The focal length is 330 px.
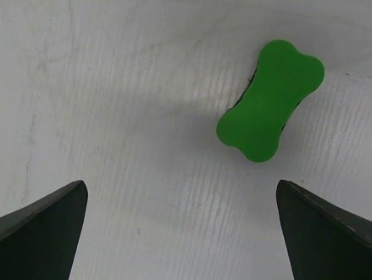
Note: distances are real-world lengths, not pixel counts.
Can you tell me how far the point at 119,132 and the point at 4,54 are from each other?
0.375 feet

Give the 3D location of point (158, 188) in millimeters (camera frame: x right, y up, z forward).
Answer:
(-20, -36, 246)

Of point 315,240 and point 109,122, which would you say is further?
point 109,122

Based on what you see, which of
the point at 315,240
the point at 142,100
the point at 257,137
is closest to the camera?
the point at 315,240

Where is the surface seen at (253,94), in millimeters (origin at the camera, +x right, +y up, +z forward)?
(41, 28, 203)

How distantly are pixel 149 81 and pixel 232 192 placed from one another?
0.323ft

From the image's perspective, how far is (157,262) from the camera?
255mm

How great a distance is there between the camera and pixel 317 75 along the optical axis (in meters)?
0.196

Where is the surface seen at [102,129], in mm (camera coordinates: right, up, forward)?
(-64, 8, 250)

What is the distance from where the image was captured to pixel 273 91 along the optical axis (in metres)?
0.201

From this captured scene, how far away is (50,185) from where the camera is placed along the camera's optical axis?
27.1 cm

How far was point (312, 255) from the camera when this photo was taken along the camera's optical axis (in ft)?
0.357

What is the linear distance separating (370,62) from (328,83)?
26 millimetres

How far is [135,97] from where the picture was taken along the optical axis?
0.790ft

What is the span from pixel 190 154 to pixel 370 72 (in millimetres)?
127

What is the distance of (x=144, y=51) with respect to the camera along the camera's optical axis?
0.770 ft

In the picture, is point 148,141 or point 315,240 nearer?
point 315,240

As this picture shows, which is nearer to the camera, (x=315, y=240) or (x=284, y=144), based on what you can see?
(x=315, y=240)

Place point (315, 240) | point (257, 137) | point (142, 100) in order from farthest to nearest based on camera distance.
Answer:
point (142, 100) > point (257, 137) > point (315, 240)

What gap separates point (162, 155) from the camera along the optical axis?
0.242m

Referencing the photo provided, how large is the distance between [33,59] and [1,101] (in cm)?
4.5

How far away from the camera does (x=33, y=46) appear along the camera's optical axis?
0.254 m

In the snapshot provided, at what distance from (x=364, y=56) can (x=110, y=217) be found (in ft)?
0.691
